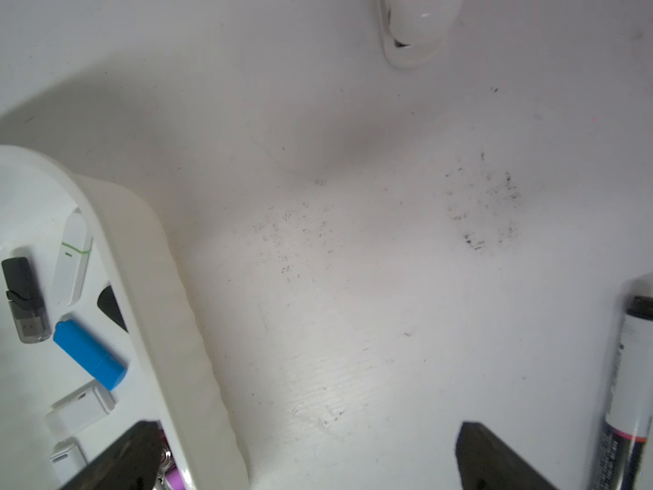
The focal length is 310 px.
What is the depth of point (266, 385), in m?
0.20
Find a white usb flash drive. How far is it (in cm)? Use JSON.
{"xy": [77, 238], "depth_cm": 20.2}
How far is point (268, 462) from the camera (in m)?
0.20
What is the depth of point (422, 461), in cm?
19.0
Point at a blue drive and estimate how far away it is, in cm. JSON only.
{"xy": [73, 339], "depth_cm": 20.3}
